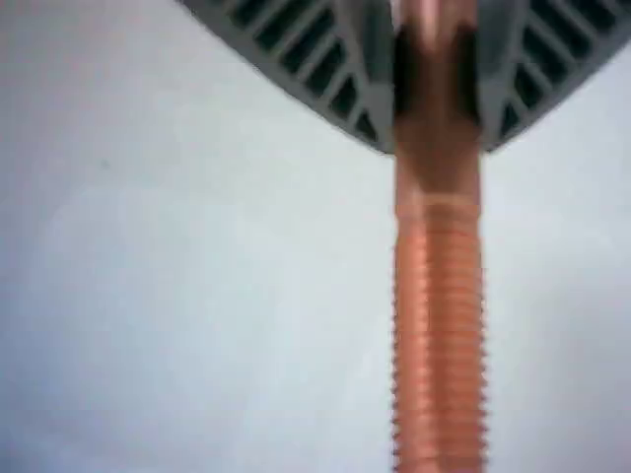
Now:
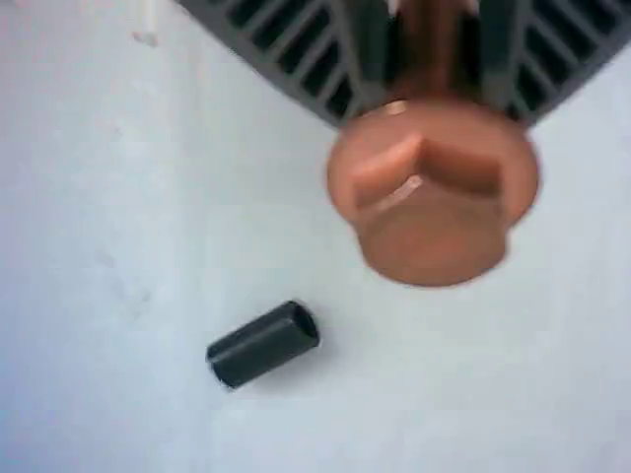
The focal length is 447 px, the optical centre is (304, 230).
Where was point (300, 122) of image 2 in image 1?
[570, 286]
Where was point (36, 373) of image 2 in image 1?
out of view
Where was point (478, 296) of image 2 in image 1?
out of view
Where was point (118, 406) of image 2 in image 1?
out of view
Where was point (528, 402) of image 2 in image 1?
out of view
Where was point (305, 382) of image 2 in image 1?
out of view
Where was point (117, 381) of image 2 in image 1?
out of view
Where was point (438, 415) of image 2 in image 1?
out of view
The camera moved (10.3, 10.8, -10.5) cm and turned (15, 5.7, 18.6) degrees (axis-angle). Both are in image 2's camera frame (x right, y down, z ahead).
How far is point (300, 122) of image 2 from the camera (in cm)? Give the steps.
Match in image 1: (570, 286)
Lens distortion: small
With the camera's turn undone = (570, 286) rotated by (-15, -5.7, -18.6) degrees = (545, 320)
Disparity in x = 545 - 300 = 245 px
Pixels from centre = 545 - 304 = 241 px
Depth = (focal length * move right - pixels from centre * move ahead) / disparity = (447 * 10.3 - 241 * (-10.5)) / 245 = (4604.1 - (-2530.5)) / 245 = 7134.6 / 245 = 29.1 cm
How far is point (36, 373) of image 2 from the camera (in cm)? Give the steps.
Match in image 1: out of view, so can't triangulate
Depth ≈ 26.7 cm
